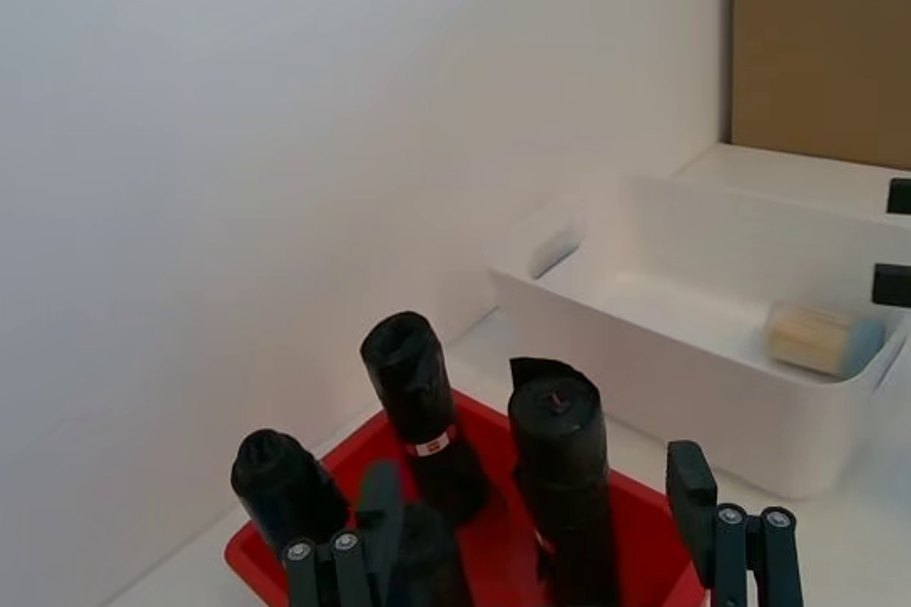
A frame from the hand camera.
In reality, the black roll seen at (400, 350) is 1.4 inches wide.
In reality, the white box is 12.0 inches wide.
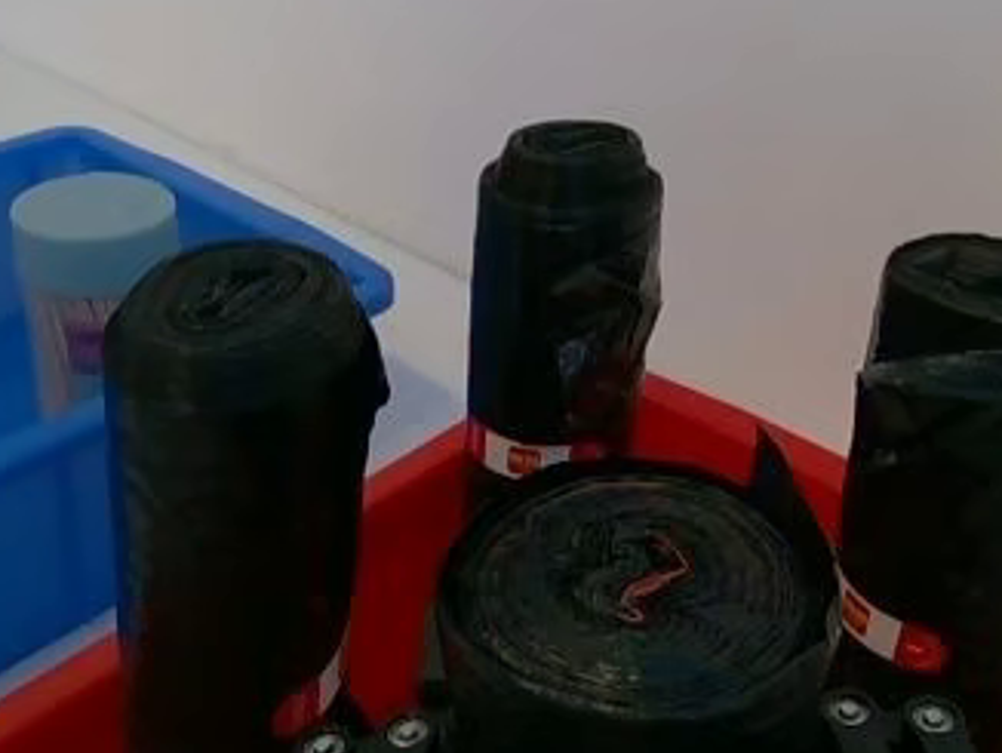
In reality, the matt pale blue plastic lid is 1.9 inches wide.
